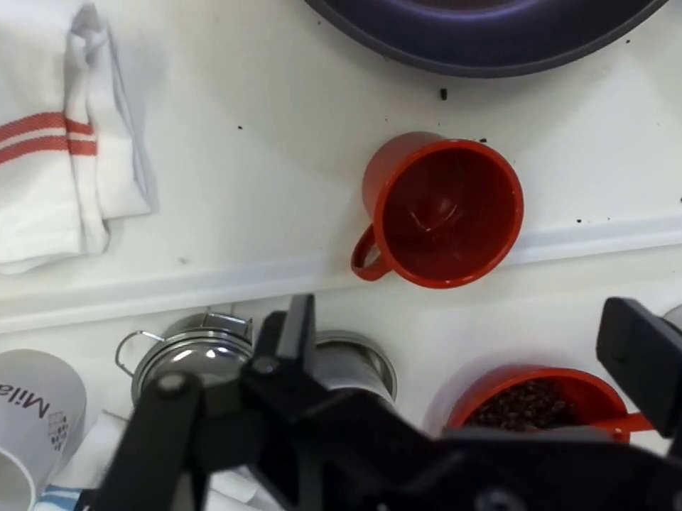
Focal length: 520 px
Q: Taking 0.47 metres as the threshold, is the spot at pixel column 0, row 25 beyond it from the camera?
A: No.
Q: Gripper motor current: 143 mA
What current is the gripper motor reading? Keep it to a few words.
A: 143 mA
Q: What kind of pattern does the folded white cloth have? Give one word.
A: Stripes
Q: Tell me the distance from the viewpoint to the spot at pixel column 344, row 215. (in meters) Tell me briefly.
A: Looks like 0.380 metres.
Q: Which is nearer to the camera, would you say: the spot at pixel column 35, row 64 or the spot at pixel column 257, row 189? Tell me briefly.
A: The spot at pixel column 35, row 64, I think.
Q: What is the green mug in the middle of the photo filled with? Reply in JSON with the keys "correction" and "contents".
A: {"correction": "the mug in the middle is red, not green", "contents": "empty"}
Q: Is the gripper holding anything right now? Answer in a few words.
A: Nothing that can be seen
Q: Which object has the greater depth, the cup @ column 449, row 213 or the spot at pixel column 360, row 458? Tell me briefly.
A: That would be the cup @ column 449, row 213.
